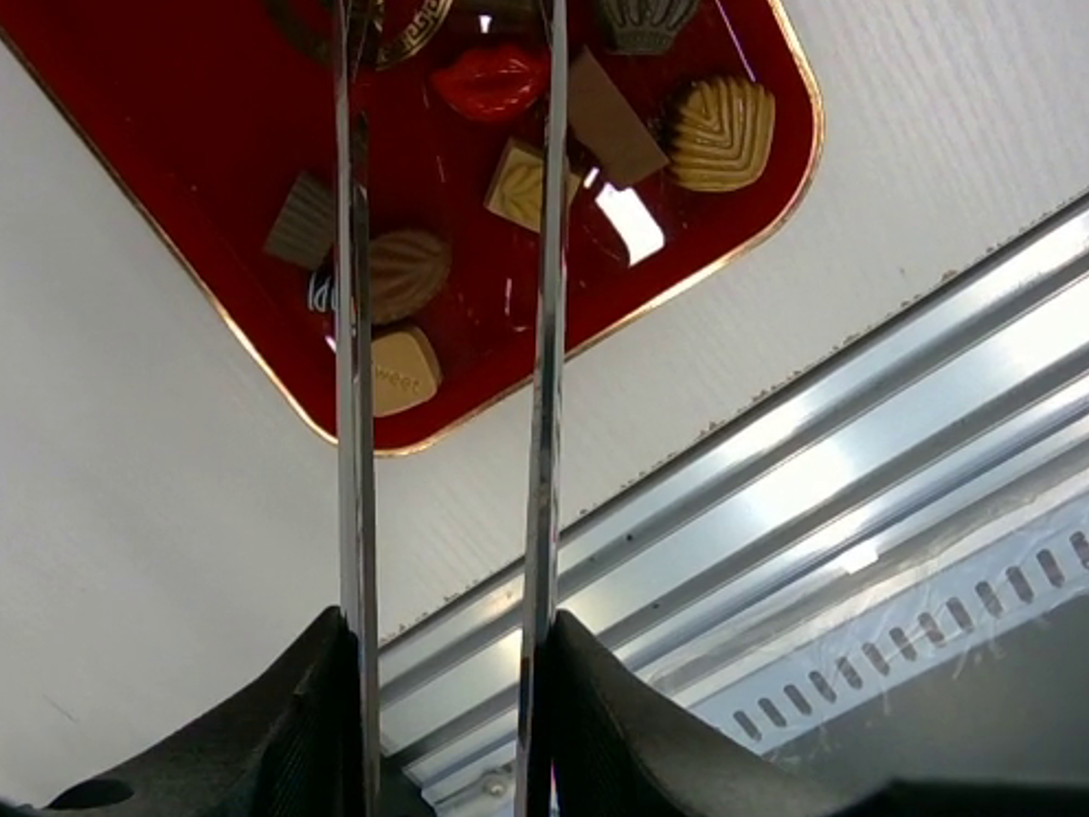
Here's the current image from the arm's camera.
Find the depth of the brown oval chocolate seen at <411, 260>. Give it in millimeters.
241
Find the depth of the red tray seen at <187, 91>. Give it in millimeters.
238
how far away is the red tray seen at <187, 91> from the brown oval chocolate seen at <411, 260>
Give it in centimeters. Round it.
8
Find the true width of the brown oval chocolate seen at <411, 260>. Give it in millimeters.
21
